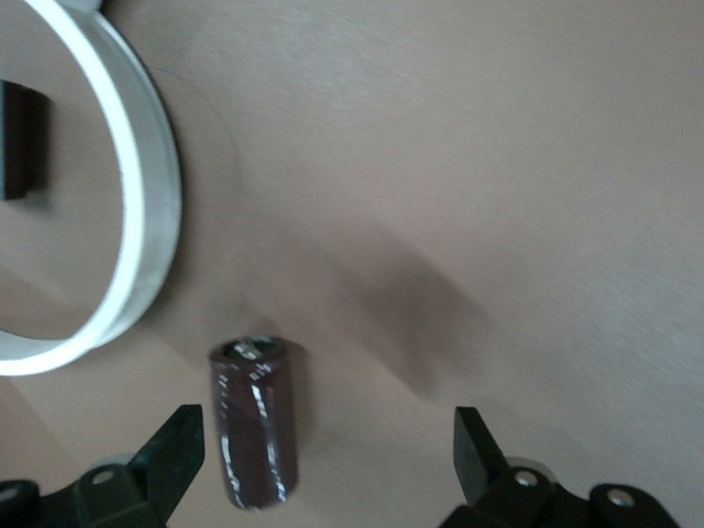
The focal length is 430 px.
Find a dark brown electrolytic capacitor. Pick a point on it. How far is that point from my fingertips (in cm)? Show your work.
Where the fingertips would meet: pixel (328, 429), depth ≈ 16.4 cm
Dark brown electrolytic capacitor: pixel (256, 424), depth ≈ 15.5 cm
Forward = object depth − fingertip depth = 15.5 − 16.4 = -0.9 cm
Right of the fingertips ≈ -2.6 cm
Down from the fingertips ≈ -0.6 cm
Distance = √(forward² + right² + down²) = √((-0.9)² + (-2.6)² + (-0.6)²) = 2.8 cm
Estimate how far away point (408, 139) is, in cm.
14.8
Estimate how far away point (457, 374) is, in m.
0.16
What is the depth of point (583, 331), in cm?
15.1
